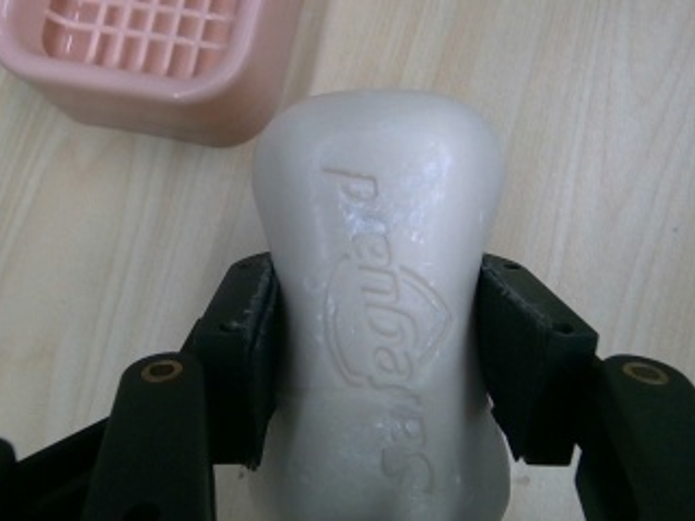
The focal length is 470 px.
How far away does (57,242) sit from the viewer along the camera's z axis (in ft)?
0.53

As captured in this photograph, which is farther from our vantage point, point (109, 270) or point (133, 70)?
point (109, 270)

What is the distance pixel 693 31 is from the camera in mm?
162

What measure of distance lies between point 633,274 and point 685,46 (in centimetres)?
8.0

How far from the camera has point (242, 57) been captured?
13.0 cm

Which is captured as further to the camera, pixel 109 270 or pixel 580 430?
pixel 109 270

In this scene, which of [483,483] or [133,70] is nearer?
[483,483]

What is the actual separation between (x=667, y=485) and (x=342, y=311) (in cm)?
4.5

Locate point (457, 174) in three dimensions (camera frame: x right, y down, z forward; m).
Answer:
(0.018, -0.014, 0.078)

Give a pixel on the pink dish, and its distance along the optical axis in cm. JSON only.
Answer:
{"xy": [144, 59], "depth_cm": 14.1}

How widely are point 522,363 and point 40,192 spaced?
17.0 cm

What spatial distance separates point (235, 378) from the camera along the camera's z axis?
0.07 meters

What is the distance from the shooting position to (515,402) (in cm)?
7.5

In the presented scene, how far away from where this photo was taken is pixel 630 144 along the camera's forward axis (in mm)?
159

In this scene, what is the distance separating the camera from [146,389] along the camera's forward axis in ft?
0.20

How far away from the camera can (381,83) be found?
16.4 cm

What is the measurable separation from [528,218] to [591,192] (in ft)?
0.07

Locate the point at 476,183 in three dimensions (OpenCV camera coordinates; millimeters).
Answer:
(22, -13, 80)
